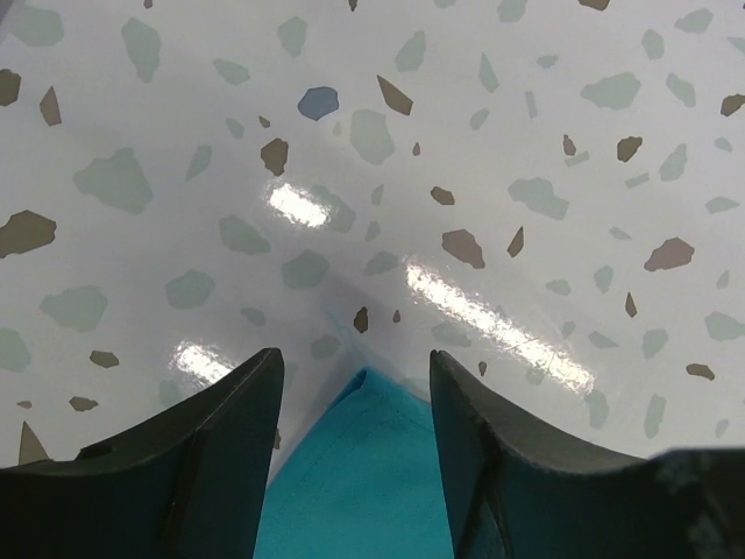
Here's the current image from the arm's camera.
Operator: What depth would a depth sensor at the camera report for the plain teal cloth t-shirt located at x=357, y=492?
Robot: 0.189 meters
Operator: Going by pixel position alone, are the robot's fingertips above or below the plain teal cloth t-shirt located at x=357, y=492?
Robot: above
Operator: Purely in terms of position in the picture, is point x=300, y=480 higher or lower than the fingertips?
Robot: lower
